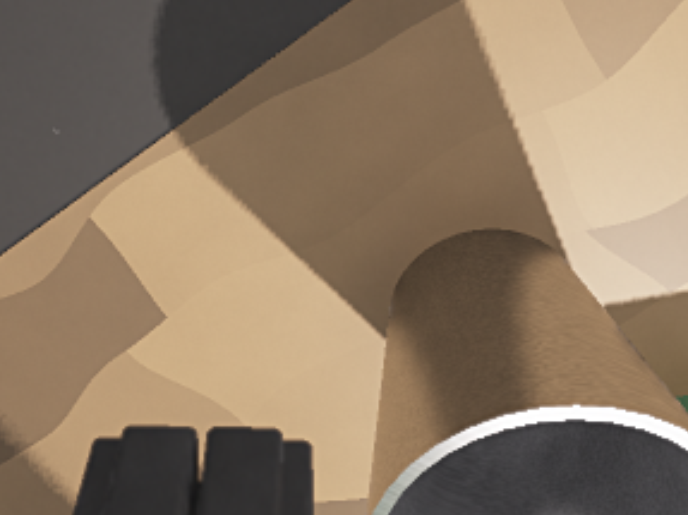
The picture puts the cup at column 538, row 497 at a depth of 25.7 cm.
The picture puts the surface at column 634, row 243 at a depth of 27.1 cm.
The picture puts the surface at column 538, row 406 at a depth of 18.1 cm.
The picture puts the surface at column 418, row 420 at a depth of 19.8 cm.
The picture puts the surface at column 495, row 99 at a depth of 24.9 cm.
